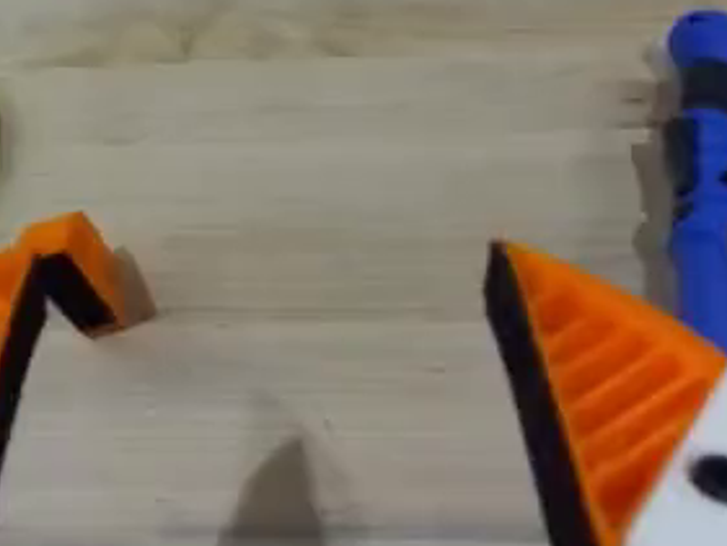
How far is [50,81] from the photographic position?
465 mm

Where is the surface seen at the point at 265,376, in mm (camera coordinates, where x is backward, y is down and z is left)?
(-408, 44, 43)

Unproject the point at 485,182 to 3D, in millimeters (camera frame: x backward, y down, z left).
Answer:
(-440, -42, -54)

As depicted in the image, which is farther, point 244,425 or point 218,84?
point 218,84

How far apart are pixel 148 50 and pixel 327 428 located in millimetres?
214

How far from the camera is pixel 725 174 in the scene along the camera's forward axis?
1.316 feet

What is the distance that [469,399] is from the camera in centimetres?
40.4

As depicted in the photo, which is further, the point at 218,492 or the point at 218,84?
the point at 218,84

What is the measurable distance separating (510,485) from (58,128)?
0.881 ft

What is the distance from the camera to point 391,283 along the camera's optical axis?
0.423 meters

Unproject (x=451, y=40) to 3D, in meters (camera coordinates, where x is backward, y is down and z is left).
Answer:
(-0.469, -0.115, -0.042)

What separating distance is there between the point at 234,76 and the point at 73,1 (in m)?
0.103

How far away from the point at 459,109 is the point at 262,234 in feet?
0.366

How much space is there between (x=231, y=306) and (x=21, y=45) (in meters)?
0.188

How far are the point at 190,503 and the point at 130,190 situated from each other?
0.149 m

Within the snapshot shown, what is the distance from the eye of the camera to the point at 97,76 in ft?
1.528

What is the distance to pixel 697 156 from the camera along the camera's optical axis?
1.336 feet

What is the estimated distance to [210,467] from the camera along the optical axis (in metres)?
0.394

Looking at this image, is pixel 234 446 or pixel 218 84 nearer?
pixel 234 446

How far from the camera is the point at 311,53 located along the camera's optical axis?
0.468m

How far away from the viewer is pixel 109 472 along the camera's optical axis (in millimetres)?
393
